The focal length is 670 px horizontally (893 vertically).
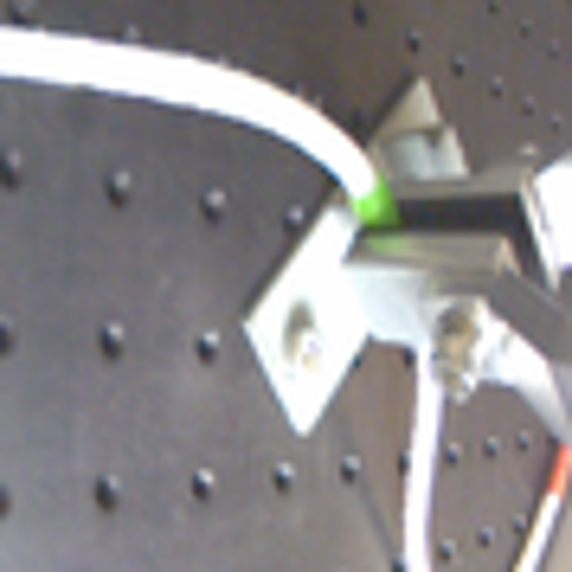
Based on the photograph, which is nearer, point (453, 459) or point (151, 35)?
point (151, 35)

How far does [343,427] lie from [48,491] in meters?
0.083

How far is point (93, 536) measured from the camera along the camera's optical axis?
0.442 feet

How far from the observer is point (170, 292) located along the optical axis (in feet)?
0.486

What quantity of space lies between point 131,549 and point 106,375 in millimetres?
30

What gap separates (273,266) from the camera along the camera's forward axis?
0.548 feet

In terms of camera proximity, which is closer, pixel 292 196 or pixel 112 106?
pixel 112 106

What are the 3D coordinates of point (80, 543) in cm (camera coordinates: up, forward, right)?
(-4.1, 13.3, -4.2)

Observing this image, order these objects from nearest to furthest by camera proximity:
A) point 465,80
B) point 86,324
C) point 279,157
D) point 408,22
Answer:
point 86,324
point 279,157
point 408,22
point 465,80

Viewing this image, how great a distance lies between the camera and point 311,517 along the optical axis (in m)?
0.175

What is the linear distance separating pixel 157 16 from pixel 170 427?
0.070 m

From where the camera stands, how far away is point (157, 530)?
0.476 ft

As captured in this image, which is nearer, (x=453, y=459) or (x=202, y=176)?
(x=202, y=176)

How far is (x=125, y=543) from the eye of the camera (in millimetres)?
140

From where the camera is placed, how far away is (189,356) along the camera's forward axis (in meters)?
0.151

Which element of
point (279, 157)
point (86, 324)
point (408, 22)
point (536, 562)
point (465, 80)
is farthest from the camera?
point (536, 562)

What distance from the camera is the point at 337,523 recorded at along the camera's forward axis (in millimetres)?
181

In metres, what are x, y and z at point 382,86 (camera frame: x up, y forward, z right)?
(0.044, 0.195, 0.029)

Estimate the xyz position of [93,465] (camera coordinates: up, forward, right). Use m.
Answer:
(-0.028, 0.135, -0.040)

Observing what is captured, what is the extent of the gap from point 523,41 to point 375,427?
138 millimetres

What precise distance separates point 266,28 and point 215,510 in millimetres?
90

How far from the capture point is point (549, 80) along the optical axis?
0.874 ft
